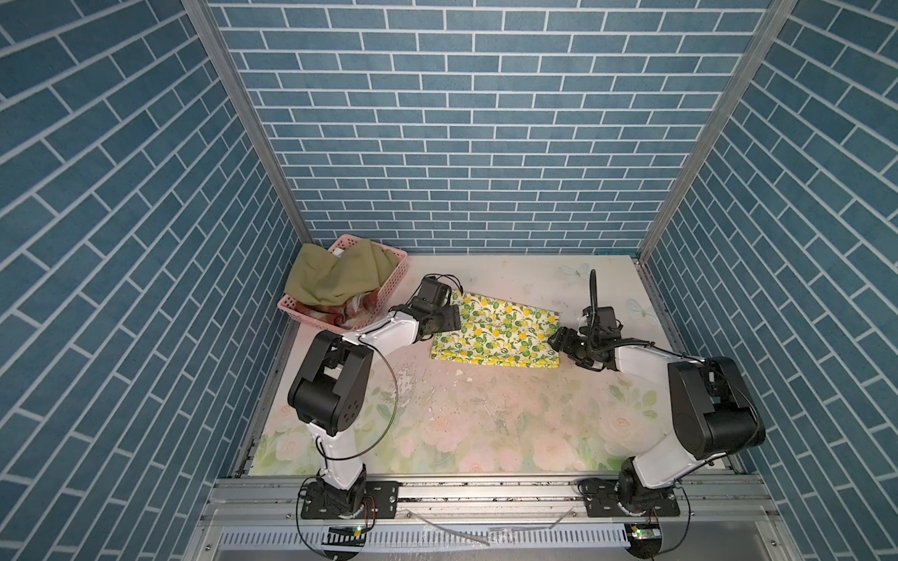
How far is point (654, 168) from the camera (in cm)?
102.1
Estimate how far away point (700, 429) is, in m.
0.462
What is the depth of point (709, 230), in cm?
94.1
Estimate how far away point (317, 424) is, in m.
0.526
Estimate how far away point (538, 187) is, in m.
1.067
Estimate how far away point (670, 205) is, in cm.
109.8
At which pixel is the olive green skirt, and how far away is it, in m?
(315, 275), 1.088 m
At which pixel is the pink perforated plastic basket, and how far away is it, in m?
(285, 304), 1.020 m
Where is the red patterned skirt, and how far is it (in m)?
(362, 305), 0.941 m
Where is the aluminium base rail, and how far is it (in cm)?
(510, 520), 73.0 cm
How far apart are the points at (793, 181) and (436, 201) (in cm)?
86.6
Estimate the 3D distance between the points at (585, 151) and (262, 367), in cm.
109.3
